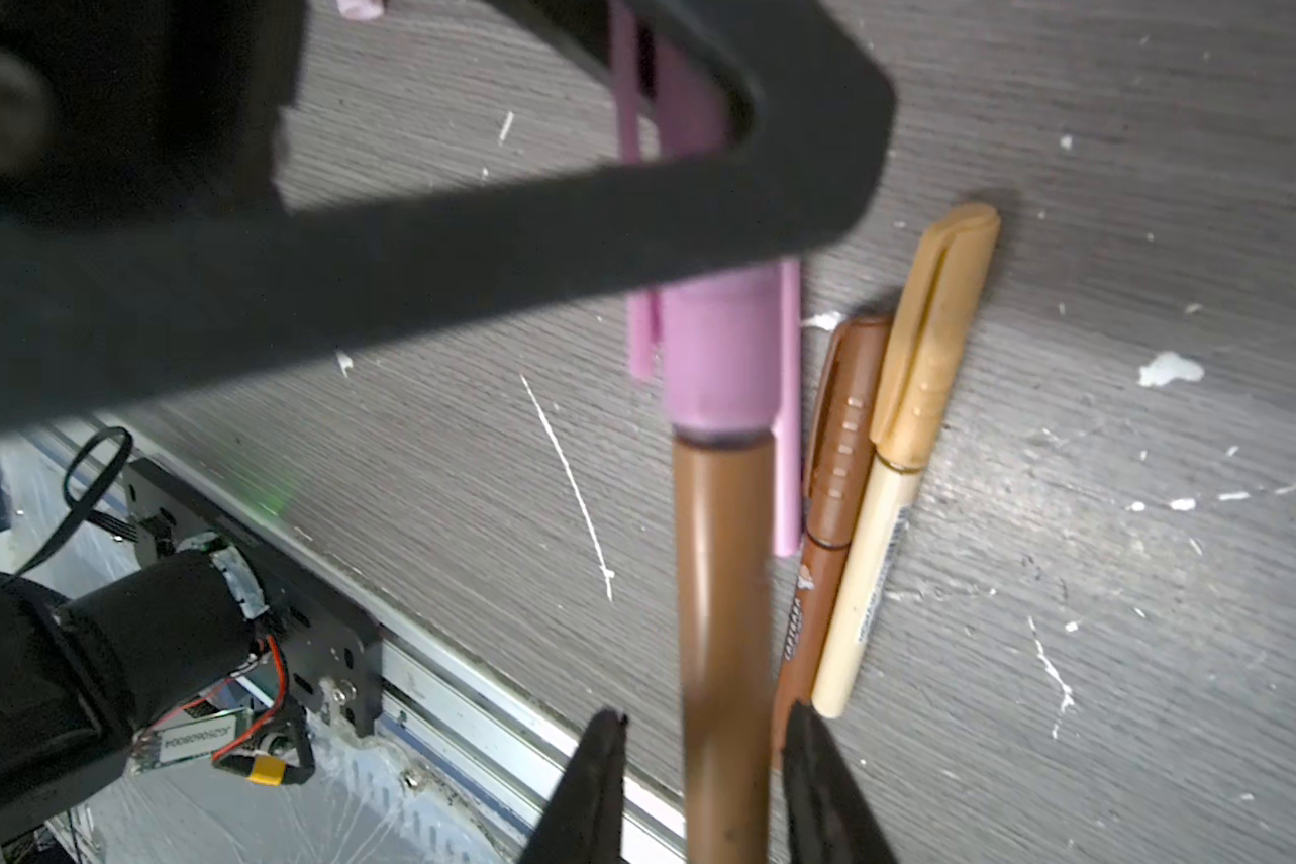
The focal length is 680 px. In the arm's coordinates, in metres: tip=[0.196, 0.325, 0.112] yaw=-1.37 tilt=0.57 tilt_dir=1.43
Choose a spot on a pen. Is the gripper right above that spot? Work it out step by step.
Pen: pixel (958, 246)
Going straight down, the gripper lands at: (704, 744)
Error right in the image ≈ 0.012 m
Error up in the image ≈ 0.055 m
Image right, in the arm's axes = (cos(yaw), sin(yaw)) = (cos(-1.37), sin(-1.37)) = (0.199, -0.980)
Image up, in the arm's axes = (-sin(yaw), cos(yaw)) = (0.980, 0.199)
Move = error right * image right + error up * image up = 0.012 * (0.199, -0.980) + 0.055 * (0.980, 0.199) = (0.056, -0.001) m
New position = tip + move = (0.196, 0.325) + (0.056, -0.001) = (0.252, 0.324) m
Length of the move = sqrt(0.056^2 + (-0.001)^2) = 0.056 m
Lined up (within 0.02 m)? 0.056 >= 0.02, so no
